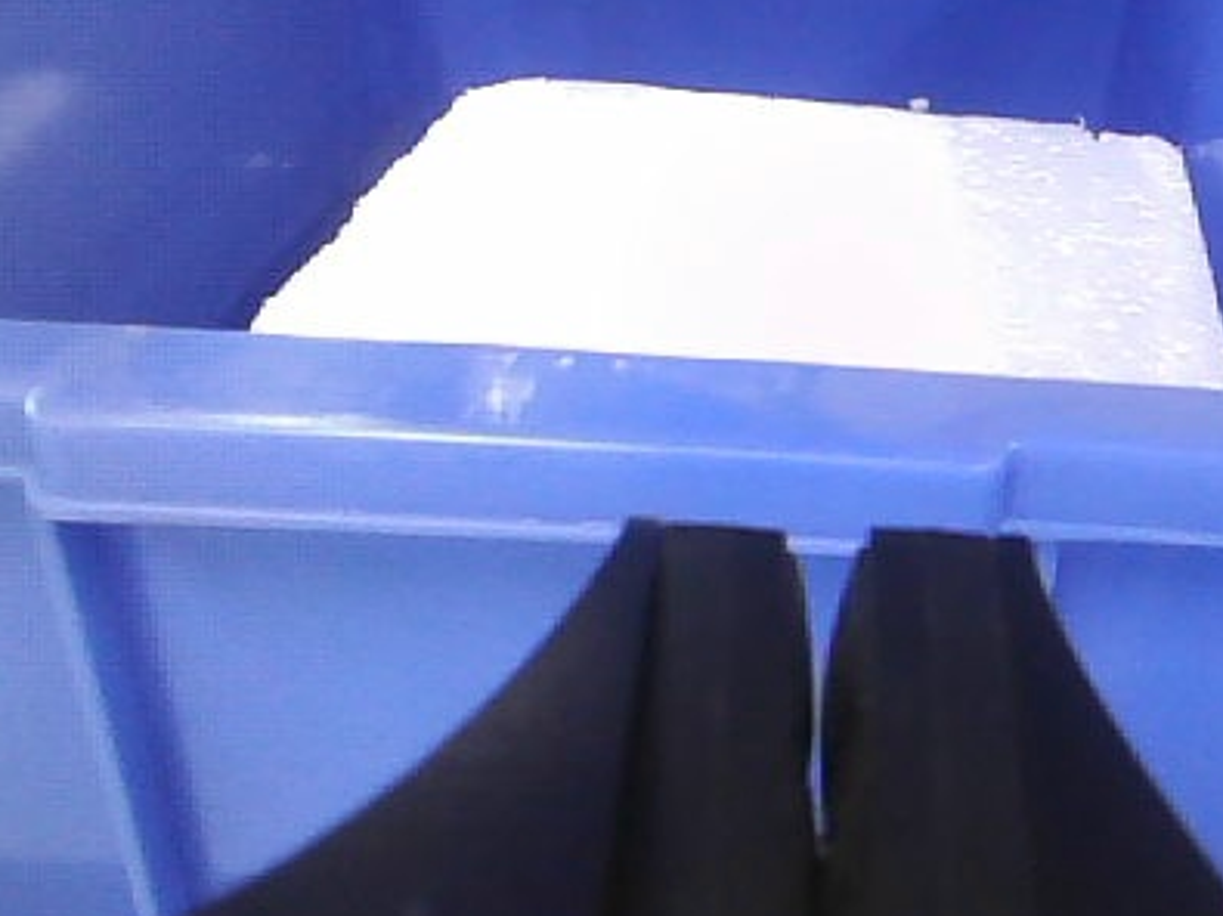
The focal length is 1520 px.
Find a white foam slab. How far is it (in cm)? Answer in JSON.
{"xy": [753, 227], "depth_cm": 44.0}
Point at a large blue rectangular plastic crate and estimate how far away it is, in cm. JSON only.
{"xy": [753, 456], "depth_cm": 18.1}
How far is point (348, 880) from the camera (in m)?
0.075
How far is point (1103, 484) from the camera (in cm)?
18.7
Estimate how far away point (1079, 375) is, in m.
0.378
